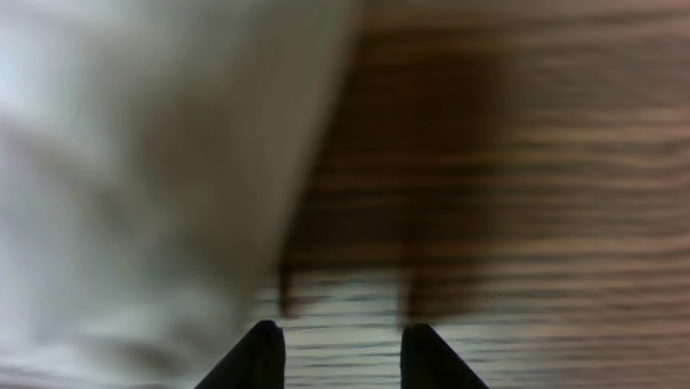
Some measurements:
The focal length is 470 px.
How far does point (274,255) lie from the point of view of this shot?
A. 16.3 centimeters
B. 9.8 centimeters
B. 9.8 centimeters
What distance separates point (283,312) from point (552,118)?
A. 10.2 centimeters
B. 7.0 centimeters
B. 7.0 centimeters
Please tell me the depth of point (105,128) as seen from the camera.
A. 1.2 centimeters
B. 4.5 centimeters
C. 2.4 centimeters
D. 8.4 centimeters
D. 8.4 centimeters
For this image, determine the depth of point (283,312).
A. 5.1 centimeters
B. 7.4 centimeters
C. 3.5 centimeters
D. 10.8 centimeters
D. 10.8 centimeters
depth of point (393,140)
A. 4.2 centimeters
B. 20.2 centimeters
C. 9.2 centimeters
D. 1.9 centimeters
C. 9.2 centimeters
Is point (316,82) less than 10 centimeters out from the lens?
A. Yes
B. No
A. Yes
